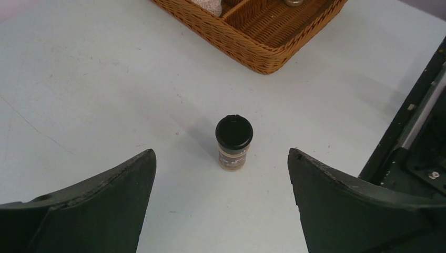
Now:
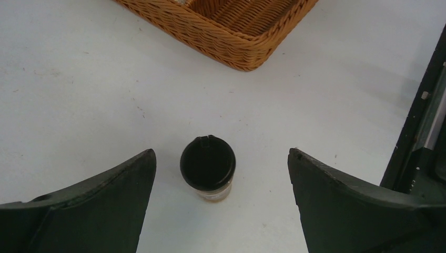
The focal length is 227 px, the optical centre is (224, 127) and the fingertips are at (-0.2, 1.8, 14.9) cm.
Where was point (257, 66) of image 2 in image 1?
[274, 71]
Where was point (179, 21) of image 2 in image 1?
[215, 30]
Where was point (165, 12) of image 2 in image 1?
[205, 22]
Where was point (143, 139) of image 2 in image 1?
[179, 119]
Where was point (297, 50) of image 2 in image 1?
[308, 61]
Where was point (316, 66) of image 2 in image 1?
[322, 75]
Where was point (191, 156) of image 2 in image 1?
[223, 126]
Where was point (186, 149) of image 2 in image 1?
[220, 121]
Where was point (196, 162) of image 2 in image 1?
[226, 130]
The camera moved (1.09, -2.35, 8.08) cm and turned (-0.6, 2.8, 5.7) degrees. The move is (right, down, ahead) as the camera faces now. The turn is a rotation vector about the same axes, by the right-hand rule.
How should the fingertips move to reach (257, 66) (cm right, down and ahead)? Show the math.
In image 1: (274, 71)
Lens distortion: small
With the camera's turn undone = (274, 71) rotated by (0.6, -2.8, -5.7) degrees = (257, 65)
Disparity in y = 65 - 66 = -1 px, too small to triangulate
Estimated depth ≈ 31.4 cm
Right of the camera = (x - centre x) · depth / focal length = (257 - 224) · 31.4 / 227 = 4.6 cm
Down from the camera = (y - centre y) · depth / focal length = (66 - 127) · 31.4 / 227 = -8.4 cm
Offset = (right, down, depth) - fingertips = (4.6, -8.4, 31.4) - (-0.2, 1.8, 14.9) = (4.8, -10.2, 16.5) cm
Is that point where the fingertips would close? no
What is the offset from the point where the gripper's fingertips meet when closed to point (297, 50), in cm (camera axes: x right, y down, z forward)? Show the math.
In image 1: (308, 61)
Lens distortion: small
With the camera's turn undone = (308, 61) rotated by (0.6, -2.8, -5.7) degrees = (289, 52)
Disparity in x = 289 - 297 = -8 px, too small to triangulate
Estimated depth ≈ 33.7 cm
Right of the camera ≈ 11.1 cm
Down from the camera ≈ -11.5 cm
Offset = (right, down, depth) - fingertips = (11.1, -11.5, 33.7) - (-0.2, 1.8, 14.9) = (11.3, -13.3, 18.8) cm
Is that point where the fingertips would close? no
